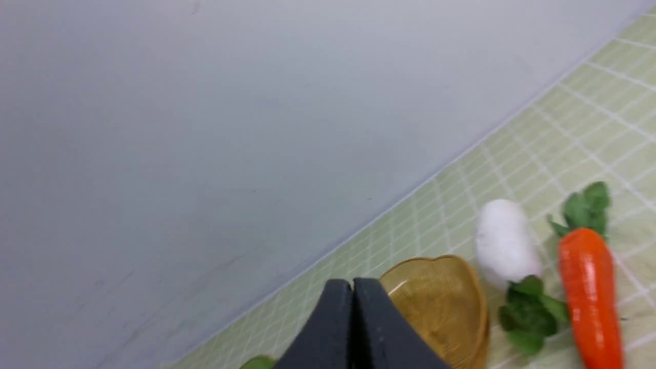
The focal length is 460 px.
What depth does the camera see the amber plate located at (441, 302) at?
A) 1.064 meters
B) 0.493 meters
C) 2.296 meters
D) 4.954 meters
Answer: B) 0.493 meters
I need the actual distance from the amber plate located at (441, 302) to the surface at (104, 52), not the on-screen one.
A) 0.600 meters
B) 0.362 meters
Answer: A) 0.600 meters
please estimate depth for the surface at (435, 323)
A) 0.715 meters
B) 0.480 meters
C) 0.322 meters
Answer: B) 0.480 meters
